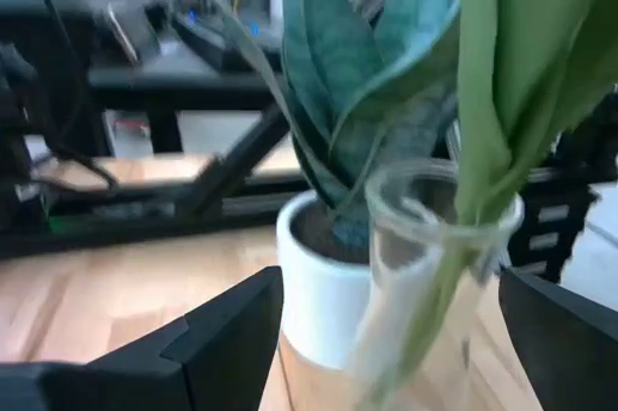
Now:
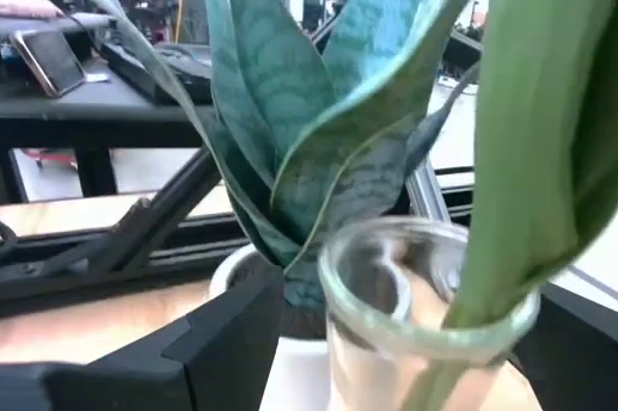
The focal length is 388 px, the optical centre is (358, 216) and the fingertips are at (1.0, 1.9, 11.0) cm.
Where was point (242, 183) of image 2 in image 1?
[306, 137]
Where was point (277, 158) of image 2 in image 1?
[335, 117]
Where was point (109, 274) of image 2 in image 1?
[192, 216]
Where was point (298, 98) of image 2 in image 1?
[353, 67]
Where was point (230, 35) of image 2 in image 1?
[300, 15]
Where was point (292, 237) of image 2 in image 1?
[344, 182]
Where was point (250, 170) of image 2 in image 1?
[312, 127]
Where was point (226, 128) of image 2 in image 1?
[294, 92]
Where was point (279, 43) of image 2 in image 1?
[339, 23]
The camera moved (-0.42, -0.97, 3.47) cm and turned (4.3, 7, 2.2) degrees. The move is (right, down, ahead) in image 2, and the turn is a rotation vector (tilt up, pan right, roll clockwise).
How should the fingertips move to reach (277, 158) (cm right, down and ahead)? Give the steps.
In image 1: (335, 117)
Lens distortion: small
Corrected for the turn = (335, 117) rotated by (-4.3, -7, -2.2) degrees = (284, 148)
Parallax in y = 148 − 158 = -10 px
Pixels from centre = 148 − 216 = -68 px
Depth = (focal length × move down − pixels from centre × move ahead) ÷ parallax = (388 × (-0.97) − (-68) × 3.47) ÷ (-10) = (-376.36 − (-235.96)) ÷ (-10) = -140.4 ÷ (-10) = 14.0 cm
Right of the camera = (x − centre x) × depth ÷ focal length = (277 − 358) × 14.0 ÷ 388 = -2.9 cm
Down from the camera = (y − centre y) × depth ÷ focal length = (158 − 216) × 14.0 ÷ 388 = -2.1 cm
Offset = (right, down, depth) − fingertips = (-2.9, -2.1, 14.0) − (1.0, 1.9, 11.0) = (-3.9, -4.0, 3.0) cm
Between the fingers? no
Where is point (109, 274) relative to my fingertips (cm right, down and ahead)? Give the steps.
In image 1: (192, 216)
Lens distortion: small, but the point shifts too little to triangulate reliably
Depth by eye ≈ 25.6 cm
Right of the camera ≈ -16.6 cm
Down from the camera ≈ 3.9 cm
Offset = (right, down, depth) − fingertips = (-16.6, 3.9, 25.6) − (1.0, 1.9, 11.0) = (-17.6, 2.0, 14.6) cm
Between the fingers? no
